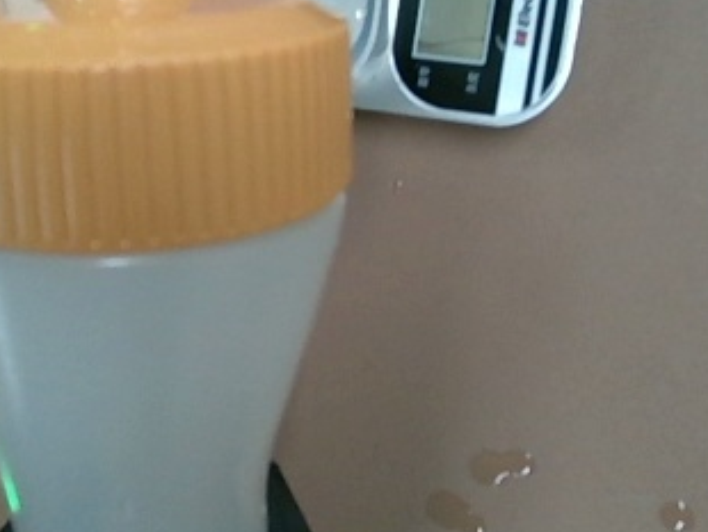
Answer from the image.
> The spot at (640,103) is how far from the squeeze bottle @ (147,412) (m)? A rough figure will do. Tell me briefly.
Best guess: 0.22 metres.
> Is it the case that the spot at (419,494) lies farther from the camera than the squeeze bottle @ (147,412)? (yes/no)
Yes.
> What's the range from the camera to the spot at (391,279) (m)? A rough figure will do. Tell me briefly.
0.30 metres or so.
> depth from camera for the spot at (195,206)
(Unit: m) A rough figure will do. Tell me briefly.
Looks like 0.08 metres.
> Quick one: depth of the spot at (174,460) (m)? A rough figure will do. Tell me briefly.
About 0.10 metres from the camera.
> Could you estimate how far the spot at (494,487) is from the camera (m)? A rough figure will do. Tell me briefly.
Its depth is about 0.30 metres.
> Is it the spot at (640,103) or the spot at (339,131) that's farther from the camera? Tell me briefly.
I think the spot at (640,103).
